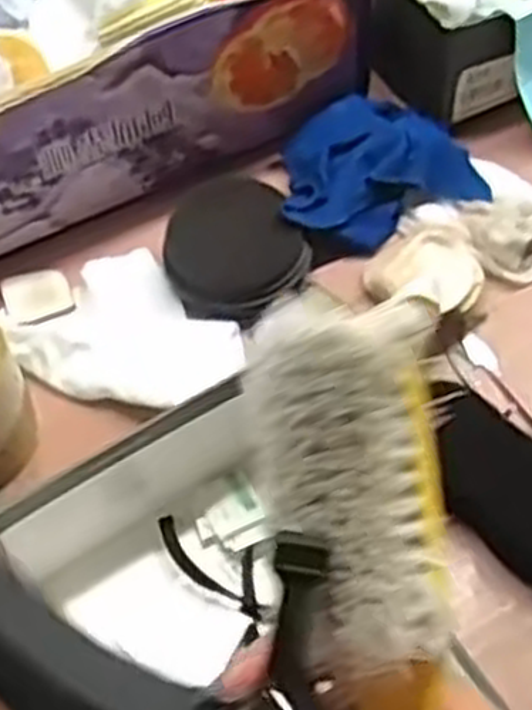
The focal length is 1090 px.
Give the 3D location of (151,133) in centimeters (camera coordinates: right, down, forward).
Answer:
(-7.4, -14.3, 69.3)

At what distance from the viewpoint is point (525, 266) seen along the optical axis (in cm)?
68.7

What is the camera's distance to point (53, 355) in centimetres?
66.1

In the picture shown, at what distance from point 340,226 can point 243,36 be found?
13.3cm

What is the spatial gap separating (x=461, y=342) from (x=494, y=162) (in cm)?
14.6

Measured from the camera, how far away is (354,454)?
0.289 m

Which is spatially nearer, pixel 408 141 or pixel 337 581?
pixel 337 581

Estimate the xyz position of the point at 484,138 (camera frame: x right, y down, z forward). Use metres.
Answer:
(0.150, -0.149, 0.738)

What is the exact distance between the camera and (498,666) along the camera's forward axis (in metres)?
0.557

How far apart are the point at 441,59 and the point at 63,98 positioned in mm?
251

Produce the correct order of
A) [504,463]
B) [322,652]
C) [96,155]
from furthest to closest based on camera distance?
[96,155] → [504,463] → [322,652]

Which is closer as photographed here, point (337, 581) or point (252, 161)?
point (337, 581)

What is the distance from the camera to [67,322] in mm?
682

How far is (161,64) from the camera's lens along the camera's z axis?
64.5 cm

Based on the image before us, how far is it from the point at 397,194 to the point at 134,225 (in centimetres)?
17.9

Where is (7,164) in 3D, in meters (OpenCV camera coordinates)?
(-0.156, -0.116, 0.653)

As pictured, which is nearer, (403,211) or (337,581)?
(337,581)

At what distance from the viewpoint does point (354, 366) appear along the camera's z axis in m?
0.291

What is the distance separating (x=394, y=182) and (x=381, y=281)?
0.068m

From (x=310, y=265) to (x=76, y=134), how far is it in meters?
0.169

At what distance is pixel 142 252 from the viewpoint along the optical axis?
71.0 cm

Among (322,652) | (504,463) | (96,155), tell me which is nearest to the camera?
(322,652)

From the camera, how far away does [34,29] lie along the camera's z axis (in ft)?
2.258
